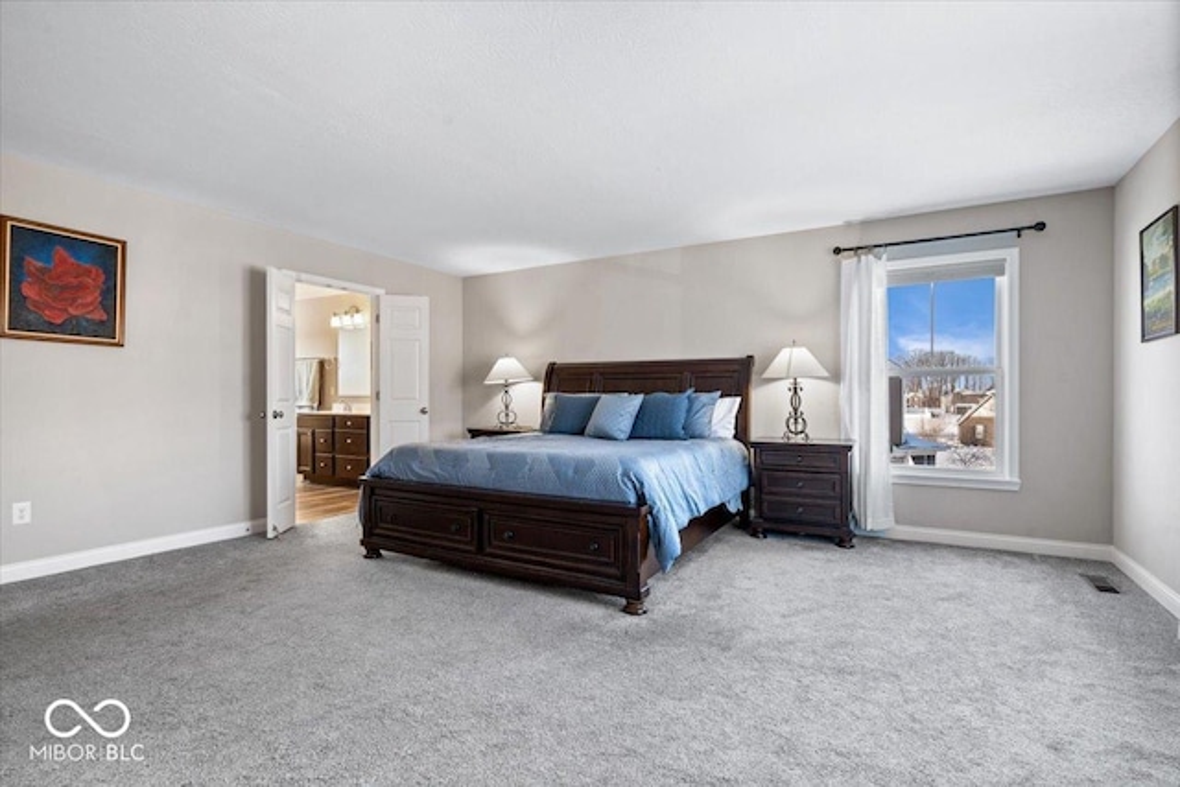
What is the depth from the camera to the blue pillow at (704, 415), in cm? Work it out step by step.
Edges: (705, 392), (697, 438)
Physical size across the line of sight ≈ 37.5 cm
Size in the image = √((705 - 697)² + (438 - 392)²) = 47 px
Focal length ≈ 570 px
Distance from the camera = focal length · physical size / size in the image = 570 · 37.5 / 47 = 454.8 cm
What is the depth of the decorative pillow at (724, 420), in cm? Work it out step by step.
Edges: (729, 396), (721, 439)
Physical size across the line of sight ≈ 36.1 cm
Size in the image = √((729 - 721)² + (439 - 396)²) = 44 px
Distance from the camera = focal length · physical size / size in the image = 570 · 36.1 / 44 = 467.7 cm
